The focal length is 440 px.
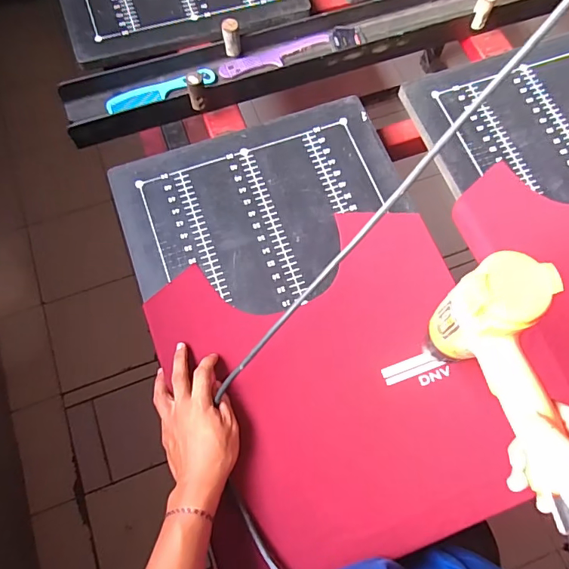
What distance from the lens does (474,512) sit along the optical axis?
50.3 cm

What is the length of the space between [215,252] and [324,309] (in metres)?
0.169

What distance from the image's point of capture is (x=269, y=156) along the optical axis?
65.6 cm

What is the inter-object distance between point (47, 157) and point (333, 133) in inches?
59.26

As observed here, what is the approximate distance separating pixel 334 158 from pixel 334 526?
0.492m

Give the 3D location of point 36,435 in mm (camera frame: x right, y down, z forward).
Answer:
(-780, 474, 1383)

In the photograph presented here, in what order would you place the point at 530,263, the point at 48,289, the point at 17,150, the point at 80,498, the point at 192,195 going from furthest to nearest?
the point at 17,150
the point at 48,289
the point at 80,498
the point at 192,195
the point at 530,263

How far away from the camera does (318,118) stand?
68.1 cm

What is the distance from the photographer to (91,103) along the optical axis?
0.694 metres

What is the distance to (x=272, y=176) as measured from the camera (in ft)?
2.123

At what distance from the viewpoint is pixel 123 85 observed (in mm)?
700

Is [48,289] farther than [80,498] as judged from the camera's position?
Yes

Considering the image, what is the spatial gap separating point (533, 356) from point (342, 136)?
410mm

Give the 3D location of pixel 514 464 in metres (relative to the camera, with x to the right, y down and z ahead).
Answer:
(0.186, 0.146, 0.356)

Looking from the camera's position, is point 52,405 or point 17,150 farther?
point 17,150

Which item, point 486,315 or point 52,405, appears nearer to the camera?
point 486,315

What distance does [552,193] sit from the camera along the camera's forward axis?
2.150 ft

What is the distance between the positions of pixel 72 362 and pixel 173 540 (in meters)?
1.190

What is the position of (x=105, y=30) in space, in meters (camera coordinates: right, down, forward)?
(-0.297, -0.421, 0.728)

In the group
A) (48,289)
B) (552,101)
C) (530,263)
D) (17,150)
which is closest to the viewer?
(530,263)

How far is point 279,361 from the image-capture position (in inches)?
22.20

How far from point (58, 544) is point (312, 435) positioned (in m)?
1.181

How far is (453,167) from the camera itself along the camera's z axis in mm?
660
